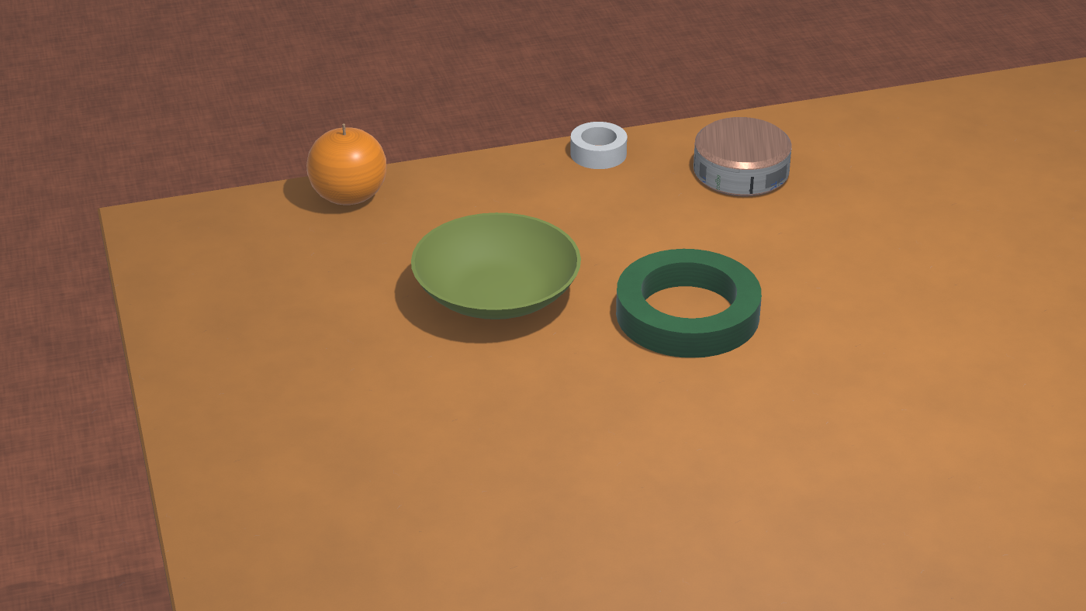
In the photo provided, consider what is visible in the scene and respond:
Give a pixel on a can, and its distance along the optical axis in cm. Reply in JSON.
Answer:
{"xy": [741, 156], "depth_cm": 165.1}

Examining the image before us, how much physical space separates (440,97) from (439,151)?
0.18m

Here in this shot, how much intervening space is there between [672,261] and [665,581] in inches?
13.49

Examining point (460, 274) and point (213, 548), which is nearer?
point (213, 548)

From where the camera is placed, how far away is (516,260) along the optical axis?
1574 millimetres

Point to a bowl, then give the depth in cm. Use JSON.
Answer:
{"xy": [496, 264], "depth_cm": 157.3}

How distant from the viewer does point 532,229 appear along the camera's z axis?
5.172 feet

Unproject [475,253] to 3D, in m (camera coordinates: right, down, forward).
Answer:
(-0.056, -0.043, 1.576)

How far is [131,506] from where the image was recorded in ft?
8.33

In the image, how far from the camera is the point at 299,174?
10.519 feet

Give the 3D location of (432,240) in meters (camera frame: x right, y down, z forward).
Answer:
(-0.091, -0.053, 1.558)

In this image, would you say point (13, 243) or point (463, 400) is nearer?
point (463, 400)

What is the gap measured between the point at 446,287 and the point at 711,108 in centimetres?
190.6

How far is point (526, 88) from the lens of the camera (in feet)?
11.29

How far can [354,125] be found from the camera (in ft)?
10.95

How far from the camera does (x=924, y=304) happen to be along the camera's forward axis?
1.53 meters

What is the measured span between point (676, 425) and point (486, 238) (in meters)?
0.27

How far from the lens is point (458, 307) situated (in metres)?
1.48

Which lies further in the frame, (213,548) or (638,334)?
(638,334)
